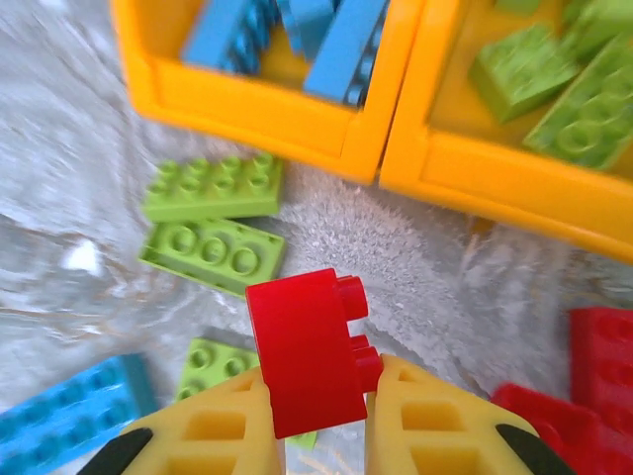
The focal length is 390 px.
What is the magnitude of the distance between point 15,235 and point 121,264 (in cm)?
6.6

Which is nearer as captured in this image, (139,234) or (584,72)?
(584,72)

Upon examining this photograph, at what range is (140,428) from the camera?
0.063 meters

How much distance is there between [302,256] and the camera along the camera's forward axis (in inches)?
7.31

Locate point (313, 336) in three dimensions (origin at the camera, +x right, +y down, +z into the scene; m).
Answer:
(-0.001, 0.021, 0.082)

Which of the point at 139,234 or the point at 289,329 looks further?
the point at 139,234

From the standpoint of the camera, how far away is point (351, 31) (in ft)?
0.561

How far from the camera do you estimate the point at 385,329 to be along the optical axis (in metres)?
0.174

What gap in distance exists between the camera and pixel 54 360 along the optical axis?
18.7cm

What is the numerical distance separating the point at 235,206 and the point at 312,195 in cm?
4.0

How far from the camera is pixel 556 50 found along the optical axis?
0.171 m

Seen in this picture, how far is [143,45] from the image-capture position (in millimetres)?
164

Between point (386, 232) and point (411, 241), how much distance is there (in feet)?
0.042

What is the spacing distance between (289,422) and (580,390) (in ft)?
0.438

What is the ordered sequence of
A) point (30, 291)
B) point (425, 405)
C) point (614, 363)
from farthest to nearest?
point (30, 291), point (614, 363), point (425, 405)

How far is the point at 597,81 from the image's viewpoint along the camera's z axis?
0.539 ft

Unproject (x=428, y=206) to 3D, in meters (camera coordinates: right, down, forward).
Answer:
(0.053, -0.015, 0.185)
